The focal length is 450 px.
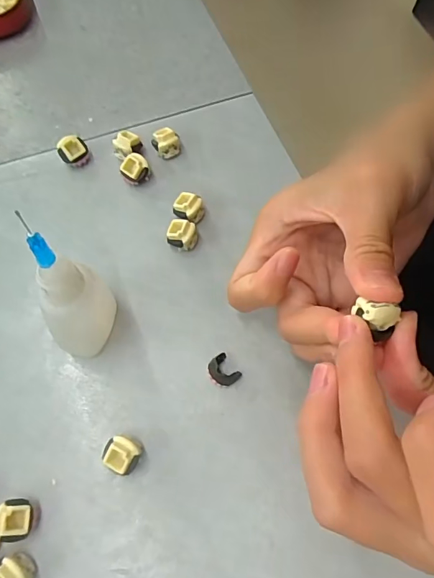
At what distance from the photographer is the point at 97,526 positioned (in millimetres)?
197

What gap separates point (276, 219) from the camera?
0.21m

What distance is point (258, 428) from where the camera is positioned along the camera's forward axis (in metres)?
0.22

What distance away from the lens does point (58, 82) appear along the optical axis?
296 mm

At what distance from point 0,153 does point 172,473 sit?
212 mm

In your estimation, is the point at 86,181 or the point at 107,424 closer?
the point at 107,424

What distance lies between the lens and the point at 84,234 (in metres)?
0.25

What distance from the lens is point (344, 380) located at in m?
0.15

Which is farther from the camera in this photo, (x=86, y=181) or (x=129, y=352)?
(x=86, y=181)

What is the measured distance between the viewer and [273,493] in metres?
0.20

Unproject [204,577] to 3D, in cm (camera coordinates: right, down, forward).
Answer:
(-0.5, 12.4, 19.1)

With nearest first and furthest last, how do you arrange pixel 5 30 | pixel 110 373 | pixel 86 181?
1. pixel 110 373
2. pixel 86 181
3. pixel 5 30

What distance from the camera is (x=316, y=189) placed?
205mm

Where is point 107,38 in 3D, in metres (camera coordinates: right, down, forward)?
(-0.076, -0.176, 0.312)

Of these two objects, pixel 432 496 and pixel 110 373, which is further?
pixel 110 373

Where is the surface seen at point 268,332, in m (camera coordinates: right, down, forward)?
(0.027, 0.022, 0.232)

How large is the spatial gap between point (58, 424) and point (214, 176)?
0.16 m

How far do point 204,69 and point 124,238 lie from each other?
0.14 m

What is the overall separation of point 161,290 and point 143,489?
9.9 centimetres

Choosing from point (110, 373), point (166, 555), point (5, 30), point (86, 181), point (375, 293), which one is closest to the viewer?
point (375, 293)

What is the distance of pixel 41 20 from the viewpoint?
31.5 centimetres

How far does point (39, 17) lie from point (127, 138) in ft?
0.45

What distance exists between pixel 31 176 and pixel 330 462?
0.23 m
